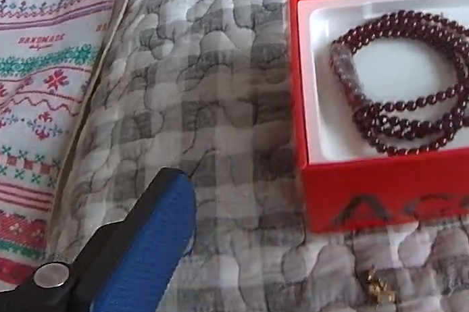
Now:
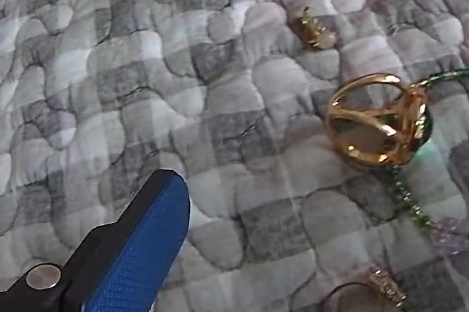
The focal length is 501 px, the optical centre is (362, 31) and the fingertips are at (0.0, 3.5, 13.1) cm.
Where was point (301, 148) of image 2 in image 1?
out of view
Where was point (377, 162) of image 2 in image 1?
out of view
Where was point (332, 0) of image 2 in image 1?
[399, 251]
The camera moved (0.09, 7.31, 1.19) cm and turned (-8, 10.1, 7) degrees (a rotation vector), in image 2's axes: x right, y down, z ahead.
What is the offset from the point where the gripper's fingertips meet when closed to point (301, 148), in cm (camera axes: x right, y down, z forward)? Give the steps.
Match in image 1: out of view, so can't triangulate
Estimated depth ≈ 14.6 cm
Right of the camera = (x − centre x) × depth / focal length = (301 − 362) × 14.6 / 501 = -1.8 cm
Down from the camera = (y − centre y) × depth / focal length = (148 − 31) × 14.6 / 501 = 3.4 cm
Offset = (right, down, depth) − fingertips = (-1.8, 3.4, 14.6) − (0.0, 3.5, 13.1) = (-1.8, -0.1, 1.5) cm
Between the fingers? no
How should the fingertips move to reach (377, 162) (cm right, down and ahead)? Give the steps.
Match in image 1: out of view, so can't triangulate
Estimated depth ≈ 14.0 cm
Right of the camera = (x − centre x) × depth / focal length = (377 − 362) × 14.0 / 501 = 0.4 cm
Down from the camera = (y − centre y) × depth / focal length = (162 − 31) × 14.0 / 501 = 3.7 cm
Offset = (right, down, depth) − fingertips = (0.4, 3.7, 14.0) − (0.0, 3.5, 13.1) = (0.4, 0.2, 0.9) cm
Between the fingers? maybe
